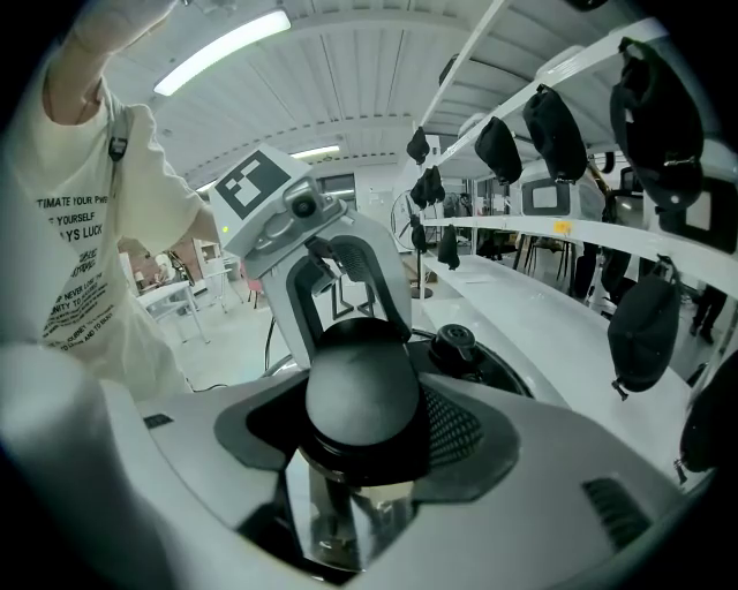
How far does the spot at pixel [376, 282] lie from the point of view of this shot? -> around 12.8 cm
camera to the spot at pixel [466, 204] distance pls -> around 200.9 cm
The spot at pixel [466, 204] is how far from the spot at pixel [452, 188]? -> around 304.7 cm
